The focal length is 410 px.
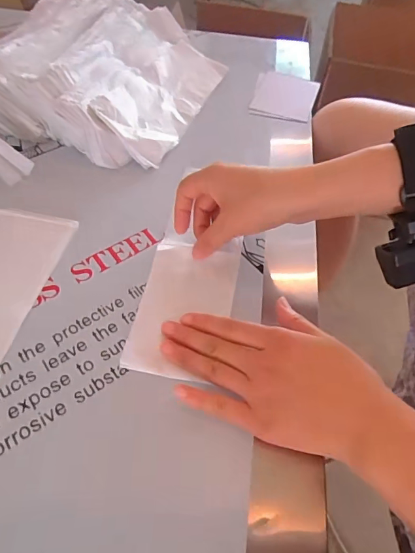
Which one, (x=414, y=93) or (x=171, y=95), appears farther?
(x=414, y=93)

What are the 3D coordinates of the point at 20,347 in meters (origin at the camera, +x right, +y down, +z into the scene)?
(-0.150, 0.057, 0.331)

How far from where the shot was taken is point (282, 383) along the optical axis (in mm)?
278

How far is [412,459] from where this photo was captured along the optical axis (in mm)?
224

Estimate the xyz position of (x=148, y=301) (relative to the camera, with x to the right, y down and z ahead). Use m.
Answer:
(-0.052, 0.022, 0.364)

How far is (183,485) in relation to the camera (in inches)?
10.95

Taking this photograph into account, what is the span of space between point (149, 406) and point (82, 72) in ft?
1.230

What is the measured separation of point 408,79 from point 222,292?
73.9cm

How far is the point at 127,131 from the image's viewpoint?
1.509ft

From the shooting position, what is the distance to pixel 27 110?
0.457 metres

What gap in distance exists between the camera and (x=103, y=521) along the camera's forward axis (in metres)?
0.259

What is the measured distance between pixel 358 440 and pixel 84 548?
175 millimetres

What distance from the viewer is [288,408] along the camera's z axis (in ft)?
0.887

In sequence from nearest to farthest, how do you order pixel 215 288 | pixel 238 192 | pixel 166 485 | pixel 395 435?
pixel 395 435 < pixel 166 485 < pixel 238 192 < pixel 215 288

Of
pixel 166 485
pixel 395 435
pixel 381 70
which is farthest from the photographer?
pixel 381 70

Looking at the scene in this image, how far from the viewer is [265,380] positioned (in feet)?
0.941

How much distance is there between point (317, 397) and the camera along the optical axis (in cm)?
26.3

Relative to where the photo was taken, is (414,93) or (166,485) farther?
(414,93)

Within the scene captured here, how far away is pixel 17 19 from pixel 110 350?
0.673 m

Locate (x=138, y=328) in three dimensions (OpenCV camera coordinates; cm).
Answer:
(-5.8, 4.4, 34.8)

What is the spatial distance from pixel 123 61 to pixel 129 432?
455 mm

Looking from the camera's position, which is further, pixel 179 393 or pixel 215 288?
pixel 215 288

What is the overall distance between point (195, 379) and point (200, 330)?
0.126 feet
